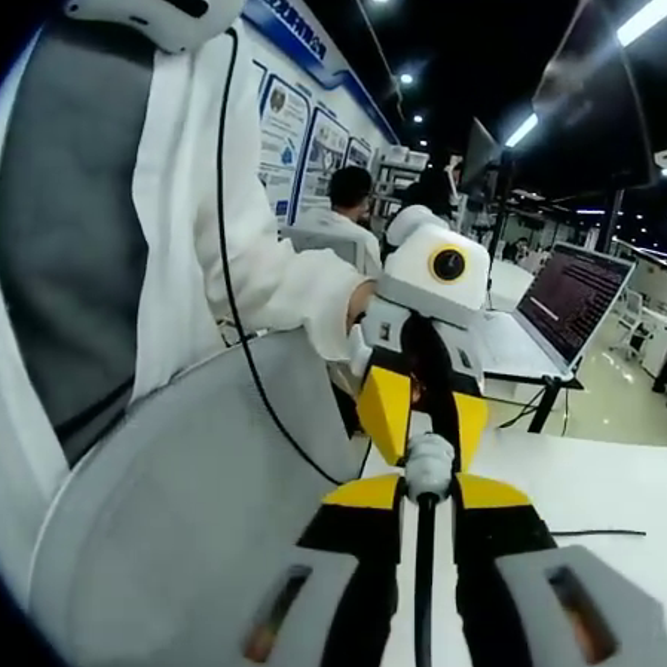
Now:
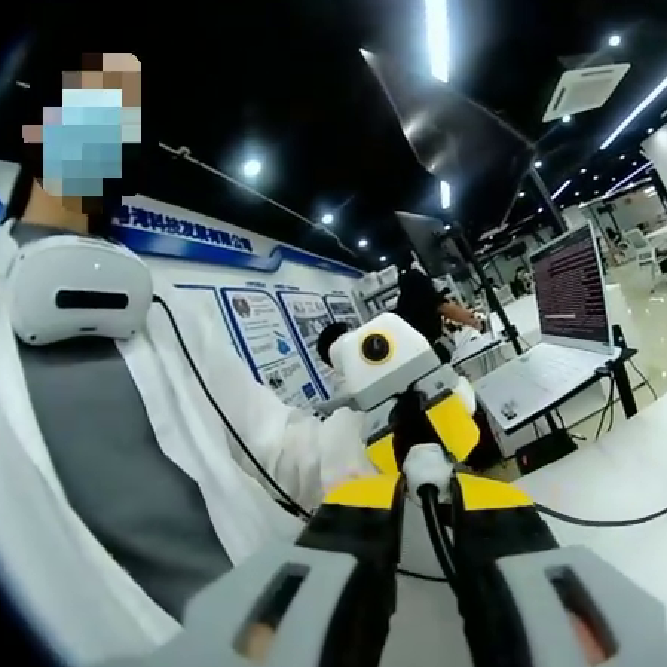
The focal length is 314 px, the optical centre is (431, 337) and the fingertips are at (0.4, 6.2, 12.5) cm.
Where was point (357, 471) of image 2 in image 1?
[313, 327]
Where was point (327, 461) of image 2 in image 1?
[284, 293]
